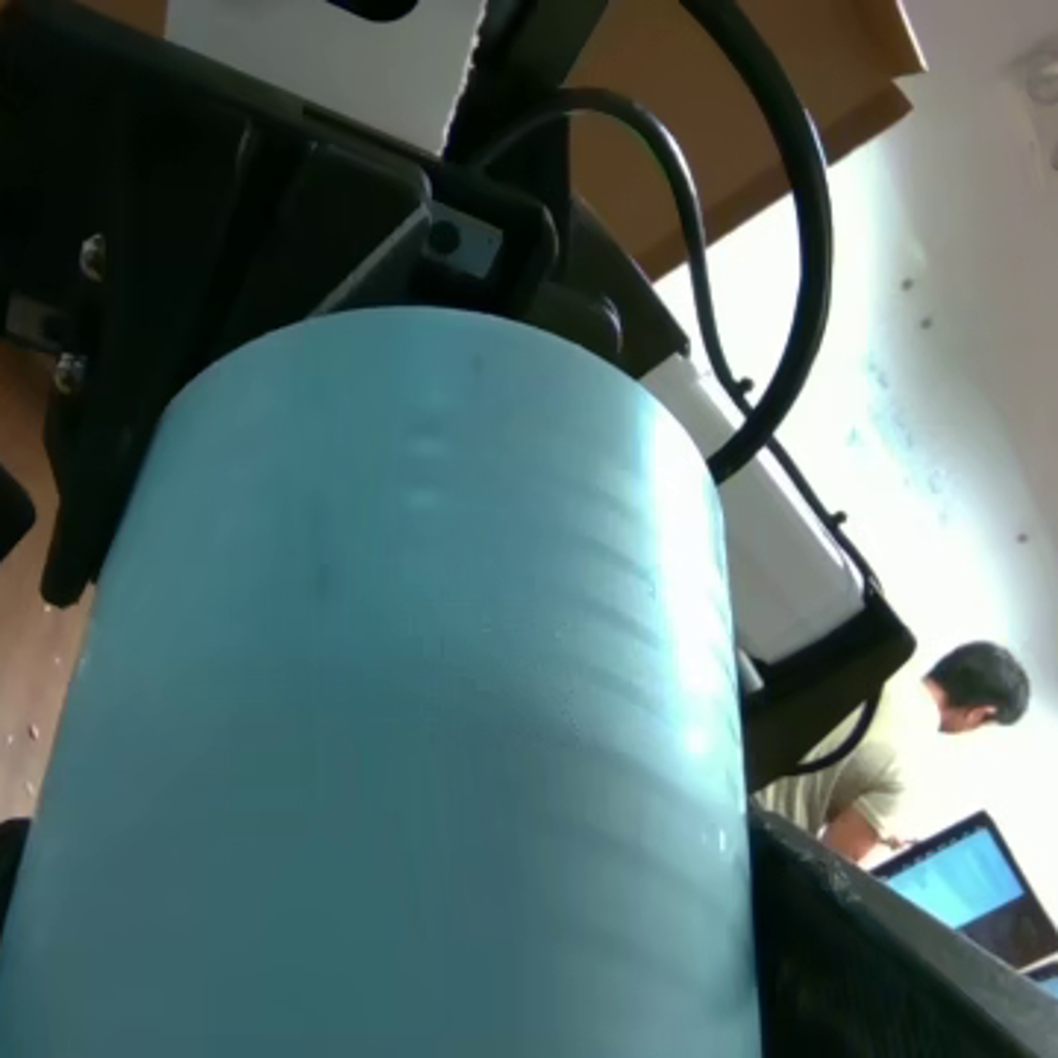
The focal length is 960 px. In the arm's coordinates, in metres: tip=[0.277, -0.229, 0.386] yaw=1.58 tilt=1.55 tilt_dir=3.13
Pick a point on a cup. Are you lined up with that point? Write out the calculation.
Cup: at (398, 648)
Spot straight below the gripper: (390, 869)
Error right in the image ≈ -0.023 m
Error up in the image ≈ -0.005 m (measured in the arm's xy plane; from this camera angle, the point appears above the landing spot)
Image right, in the arm's axes = (cos(yaw), sin(yaw)) = (cos(1.58), sin(1.58)) = (-0.009, 1.000)
Image up, in the arm's axes = (-sin(yaw), cos(yaw)) = (-1.000, -0.009)
Move = error right × image right + error up × image up = -0.023 × (-0.009, 1.000) + (-0.005) × (-1.000, -0.009) = (0.005, -0.023) m
New position = tip + move = (0.277, -0.229) + (0.005, -0.023) = (0.282, -0.252) m
Distance to move = √(0.005² + (-0.023)²) = 0.024 m
Lined up (within 0.02 m)? 0.024 ≥ 0.02, so no
